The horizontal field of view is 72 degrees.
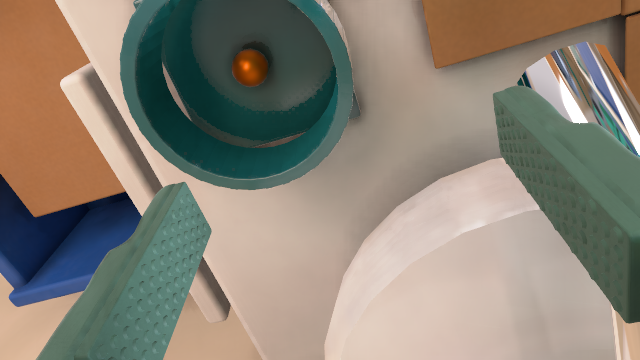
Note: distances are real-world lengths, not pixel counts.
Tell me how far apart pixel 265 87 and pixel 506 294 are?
0.797ft

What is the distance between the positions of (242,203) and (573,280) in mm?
292

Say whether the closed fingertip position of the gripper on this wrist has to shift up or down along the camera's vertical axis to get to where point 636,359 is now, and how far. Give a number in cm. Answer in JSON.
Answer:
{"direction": "down", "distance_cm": 5.9}

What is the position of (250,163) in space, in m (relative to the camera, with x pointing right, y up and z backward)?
(-0.056, 0.013, -0.360)

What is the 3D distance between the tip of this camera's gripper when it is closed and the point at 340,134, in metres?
0.175

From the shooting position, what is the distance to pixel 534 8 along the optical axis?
0.329 meters

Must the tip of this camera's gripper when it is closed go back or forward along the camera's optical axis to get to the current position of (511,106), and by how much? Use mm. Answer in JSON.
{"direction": "back", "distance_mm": 25}

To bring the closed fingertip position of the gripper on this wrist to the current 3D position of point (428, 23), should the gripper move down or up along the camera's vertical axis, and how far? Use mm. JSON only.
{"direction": "up", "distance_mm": 114}

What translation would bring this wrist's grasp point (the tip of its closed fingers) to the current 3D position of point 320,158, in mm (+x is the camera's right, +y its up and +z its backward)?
(-6, 12, -182)

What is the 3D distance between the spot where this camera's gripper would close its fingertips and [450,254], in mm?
173

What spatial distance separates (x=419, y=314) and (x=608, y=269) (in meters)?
0.238

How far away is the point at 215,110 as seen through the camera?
0.388m

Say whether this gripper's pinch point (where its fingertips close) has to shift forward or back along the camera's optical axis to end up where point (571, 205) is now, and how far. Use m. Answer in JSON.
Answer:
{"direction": "back", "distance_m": 0.055}

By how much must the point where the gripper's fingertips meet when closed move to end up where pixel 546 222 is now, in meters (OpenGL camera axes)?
(0.135, -0.031, -0.130)

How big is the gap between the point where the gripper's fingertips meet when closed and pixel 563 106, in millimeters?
81

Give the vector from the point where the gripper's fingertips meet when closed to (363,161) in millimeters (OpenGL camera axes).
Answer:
(35, 13, -273)

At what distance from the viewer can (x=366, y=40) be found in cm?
36.3

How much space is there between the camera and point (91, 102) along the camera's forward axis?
44.9cm

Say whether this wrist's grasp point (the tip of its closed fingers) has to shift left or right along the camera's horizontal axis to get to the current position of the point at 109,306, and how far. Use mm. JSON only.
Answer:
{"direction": "left", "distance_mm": 54}

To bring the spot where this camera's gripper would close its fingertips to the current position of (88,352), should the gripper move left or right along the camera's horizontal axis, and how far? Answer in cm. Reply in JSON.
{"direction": "left", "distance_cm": 5.3}
